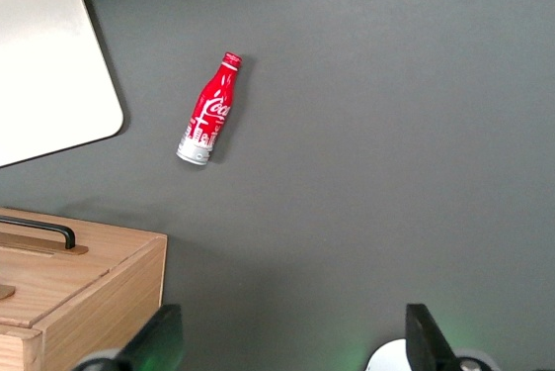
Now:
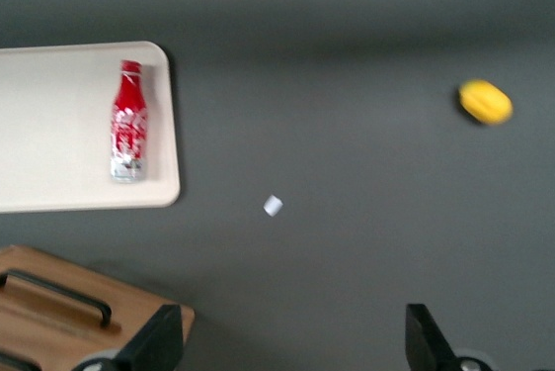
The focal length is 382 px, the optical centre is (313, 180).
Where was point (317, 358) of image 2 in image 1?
[295, 257]
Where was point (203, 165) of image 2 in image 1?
[141, 89]
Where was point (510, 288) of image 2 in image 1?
[470, 146]
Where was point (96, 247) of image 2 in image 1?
[61, 193]
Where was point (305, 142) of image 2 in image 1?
[232, 43]
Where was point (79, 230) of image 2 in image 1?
[41, 179]
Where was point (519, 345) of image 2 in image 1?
[493, 203]
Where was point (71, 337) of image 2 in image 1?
[33, 255]
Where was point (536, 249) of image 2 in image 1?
[488, 100]
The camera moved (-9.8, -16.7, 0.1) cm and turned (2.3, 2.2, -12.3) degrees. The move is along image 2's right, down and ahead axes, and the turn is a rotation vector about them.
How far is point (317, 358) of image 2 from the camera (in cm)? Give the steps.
Same point in image 1: (295, 257)
Lens distortion: small
With the camera's turn undone = (295, 257) rotated by (-2.3, -2.2, 12.3) degrees = (262, 266)
Parallax in y = 266 - 358 = -92 px
Pixels from centre = 266 - 180 = 86 px
Depth = (focal length * move down - pixels from centre * move ahead) / parallax = (382 * (-16.7) - 86 * 0.1) / (-92) = (-6379.4 - 8.6) / (-92) = -6388 / (-92) = 69.4 cm
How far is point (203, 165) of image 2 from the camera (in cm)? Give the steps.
Same point in image 1: (141, 89)
Lens distortion: small
With the camera's turn undone = (141, 89) rotated by (-2.3, -2.2, 12.3) degrees = (147, 67)
Parallax in y = 67 - 165 = -98 px
Pixels from centre = 67 - 180 = -113 px
Depth = (focal length * move down - pixels from centre * move ahead) / parallax = (382 * (-16.7) - (-113) * 0.1) / (-98) = (-6379.4 - (-11.3)) / (-98) = -6368.1 / (-98) = 65.0 cm
